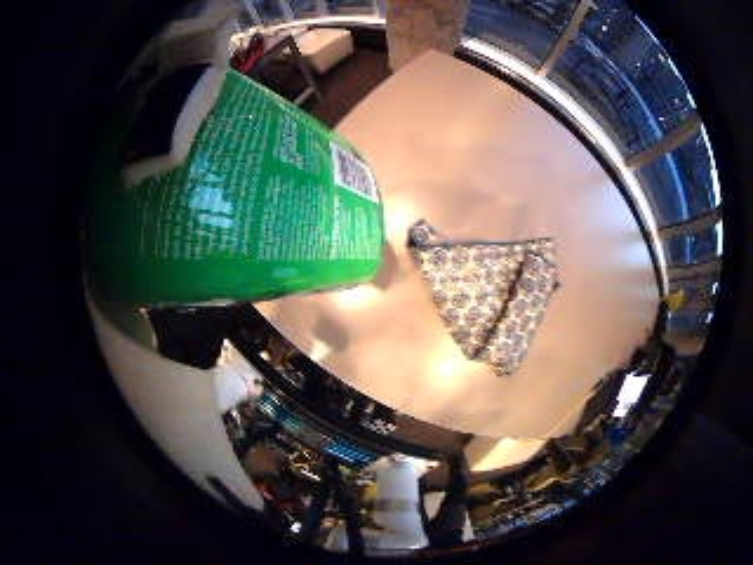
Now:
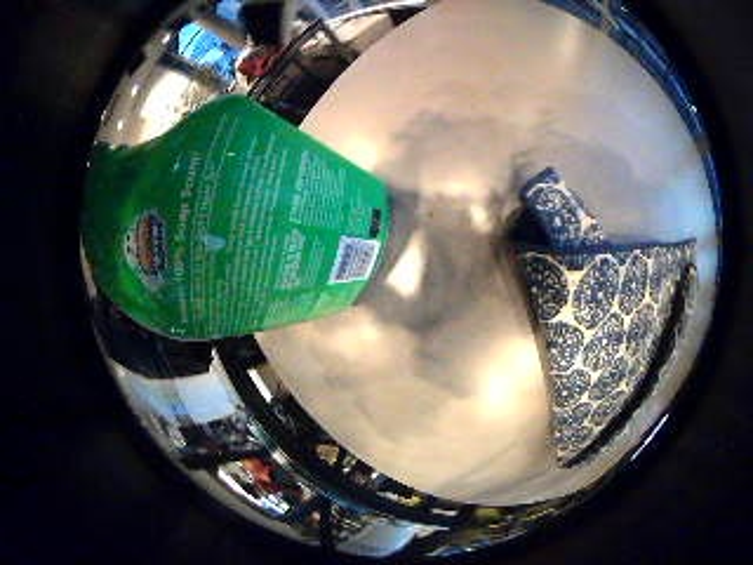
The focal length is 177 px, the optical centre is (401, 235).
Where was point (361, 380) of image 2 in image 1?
[351, 313]
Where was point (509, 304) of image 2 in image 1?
[409, 267]
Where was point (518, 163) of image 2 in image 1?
[413, 214]
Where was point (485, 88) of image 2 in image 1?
[405, 173]
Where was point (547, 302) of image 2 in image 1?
[418, 263]
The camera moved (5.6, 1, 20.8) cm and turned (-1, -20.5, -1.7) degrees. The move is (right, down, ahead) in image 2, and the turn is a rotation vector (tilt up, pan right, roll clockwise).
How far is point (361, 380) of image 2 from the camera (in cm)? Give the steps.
In image 1: (351, 313)
Lens distortion: too large to triangulate
Depth ≈ 13.7 cm
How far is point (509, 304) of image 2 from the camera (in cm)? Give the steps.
In image 1: (409, 267)
Lens distortion: too large to triangulate
Depth ≈ 10.8 cm
